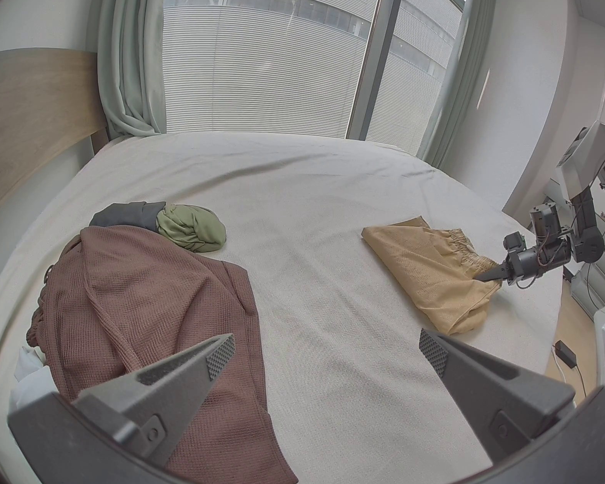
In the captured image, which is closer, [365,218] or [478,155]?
[365,218]

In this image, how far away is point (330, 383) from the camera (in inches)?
7.58

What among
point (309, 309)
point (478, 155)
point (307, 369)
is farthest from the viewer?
point (478, 155)

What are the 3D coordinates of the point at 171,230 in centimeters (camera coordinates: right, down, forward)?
(-21.1, -1.7, 29.0)

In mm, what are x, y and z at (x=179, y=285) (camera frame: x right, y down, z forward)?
(-148, 53, 219)

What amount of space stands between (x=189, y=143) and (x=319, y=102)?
3.010ft

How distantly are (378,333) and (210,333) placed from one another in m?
0.210

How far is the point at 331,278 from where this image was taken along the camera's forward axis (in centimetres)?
31.1

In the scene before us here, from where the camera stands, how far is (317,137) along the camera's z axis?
117.2 cm

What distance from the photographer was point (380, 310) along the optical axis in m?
0.276

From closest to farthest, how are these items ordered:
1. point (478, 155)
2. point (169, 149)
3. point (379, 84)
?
point (169, 149), point (379, 84), point (478, 155)

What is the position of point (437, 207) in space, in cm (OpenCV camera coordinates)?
(46.3, -11.7, 58.7)

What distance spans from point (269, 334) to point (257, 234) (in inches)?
7.40

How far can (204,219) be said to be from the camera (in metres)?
0.316

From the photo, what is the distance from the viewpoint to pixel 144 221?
27.6cm

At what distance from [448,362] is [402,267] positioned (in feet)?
0.885

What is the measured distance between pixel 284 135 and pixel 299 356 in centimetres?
114.9

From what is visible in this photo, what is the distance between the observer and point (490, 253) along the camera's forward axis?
419mm

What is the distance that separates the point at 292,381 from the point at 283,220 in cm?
29.3

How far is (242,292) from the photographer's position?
0.261m

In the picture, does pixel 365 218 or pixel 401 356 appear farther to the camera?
pixel 365 218

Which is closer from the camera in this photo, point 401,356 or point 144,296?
point 144,296

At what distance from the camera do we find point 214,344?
84mm
